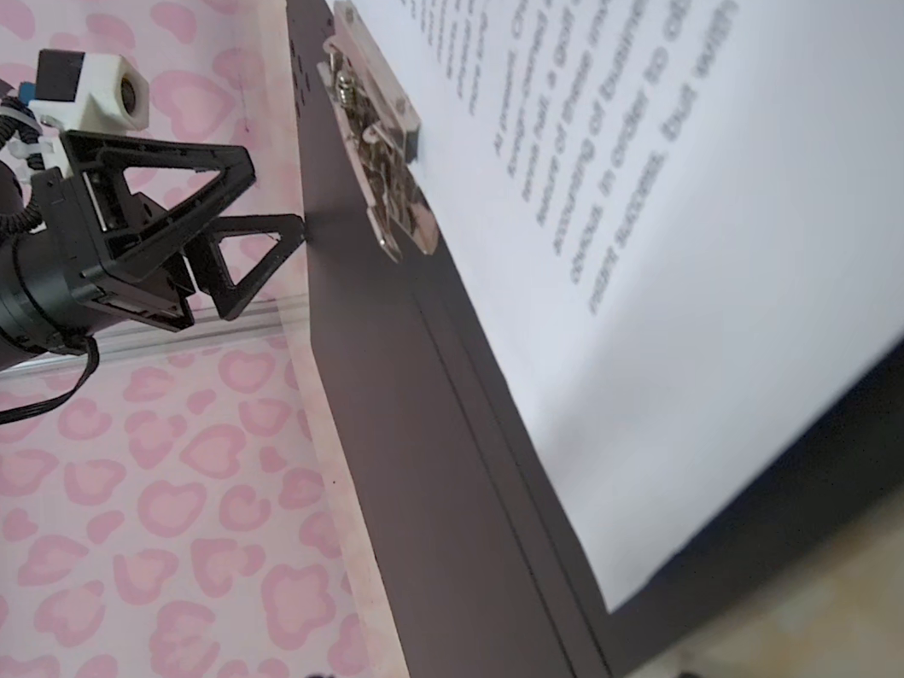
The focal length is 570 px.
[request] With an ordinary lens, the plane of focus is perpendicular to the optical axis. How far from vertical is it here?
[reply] 20 deg.
